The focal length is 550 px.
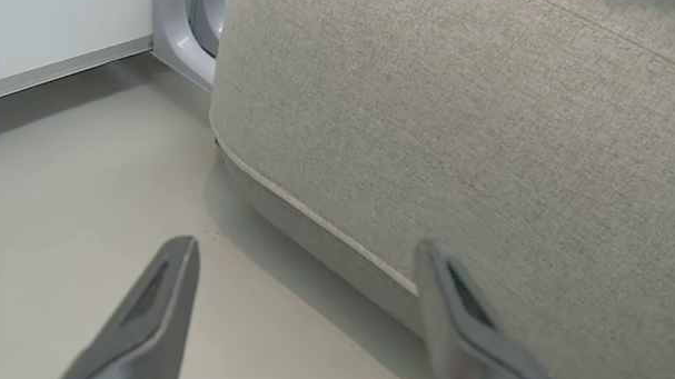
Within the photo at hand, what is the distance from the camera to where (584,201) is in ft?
1.09

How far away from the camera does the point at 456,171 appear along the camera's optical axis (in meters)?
0.37

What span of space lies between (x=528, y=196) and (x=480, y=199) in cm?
3.1

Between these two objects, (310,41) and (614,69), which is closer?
(614,69)

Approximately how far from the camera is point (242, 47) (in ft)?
1.49

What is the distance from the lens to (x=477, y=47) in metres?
0.35

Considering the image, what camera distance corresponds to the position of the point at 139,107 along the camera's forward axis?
2.391 ft

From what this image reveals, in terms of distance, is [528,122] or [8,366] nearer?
[528,122]

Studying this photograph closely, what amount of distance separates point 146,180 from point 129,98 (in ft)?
0.56

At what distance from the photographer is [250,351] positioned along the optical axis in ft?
1.60

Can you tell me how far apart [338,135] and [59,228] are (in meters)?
0.32

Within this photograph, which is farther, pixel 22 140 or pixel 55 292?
pixel 22 140

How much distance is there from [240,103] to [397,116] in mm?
156

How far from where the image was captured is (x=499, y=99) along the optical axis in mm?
347

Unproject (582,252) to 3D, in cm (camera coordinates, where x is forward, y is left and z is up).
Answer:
(34.0, -15.1, -3.9)

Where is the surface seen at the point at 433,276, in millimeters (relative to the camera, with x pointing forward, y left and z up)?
(109, -19, -17)

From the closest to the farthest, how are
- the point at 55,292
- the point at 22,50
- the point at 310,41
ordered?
the point at 310,41
the point at 55,292
the point at 22,50

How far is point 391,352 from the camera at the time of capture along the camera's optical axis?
52.5cm

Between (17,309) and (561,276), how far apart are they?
44.8 centimetres

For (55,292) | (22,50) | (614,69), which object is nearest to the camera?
(614,69)

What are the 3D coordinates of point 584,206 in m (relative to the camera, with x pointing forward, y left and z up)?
(0.333, -0.147, -0.011)

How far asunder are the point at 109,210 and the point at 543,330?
446mm

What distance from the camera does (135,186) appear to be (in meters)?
0.61
